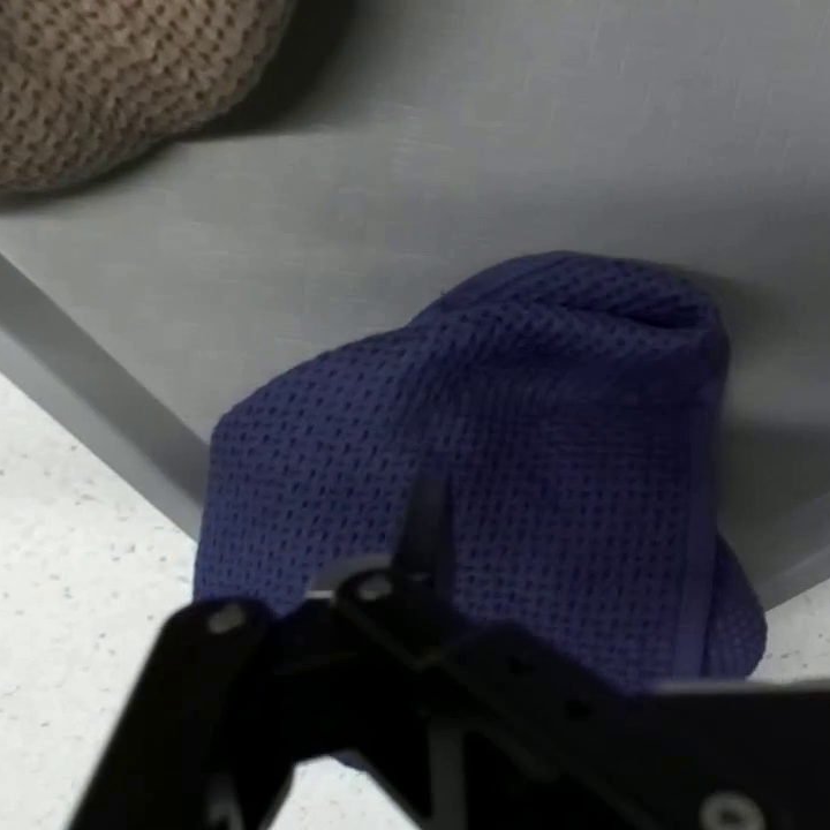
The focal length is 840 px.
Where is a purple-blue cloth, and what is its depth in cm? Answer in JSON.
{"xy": [537, 395], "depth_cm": 23.9}
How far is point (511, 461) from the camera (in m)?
0.232
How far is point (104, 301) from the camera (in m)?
0.250
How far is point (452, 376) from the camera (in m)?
0.233
